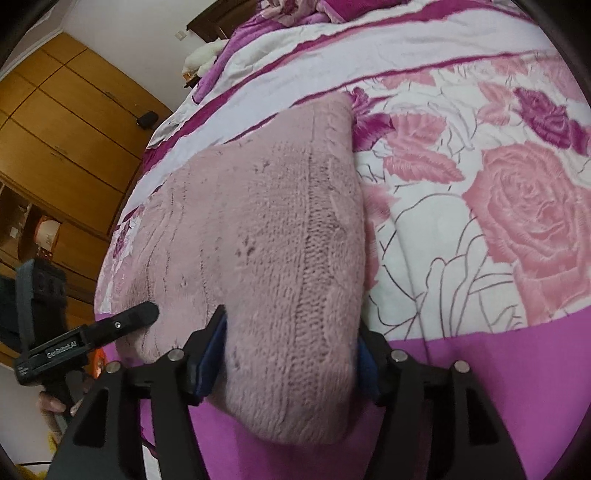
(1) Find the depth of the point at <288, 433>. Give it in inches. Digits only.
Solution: 2.5
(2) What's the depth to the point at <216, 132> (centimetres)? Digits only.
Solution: 35.2
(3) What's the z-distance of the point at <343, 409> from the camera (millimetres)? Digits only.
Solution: 71
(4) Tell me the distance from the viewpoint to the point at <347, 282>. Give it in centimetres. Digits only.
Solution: 8.1
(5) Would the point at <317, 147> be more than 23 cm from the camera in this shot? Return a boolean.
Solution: False
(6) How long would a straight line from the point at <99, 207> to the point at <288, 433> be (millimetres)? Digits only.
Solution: 2016
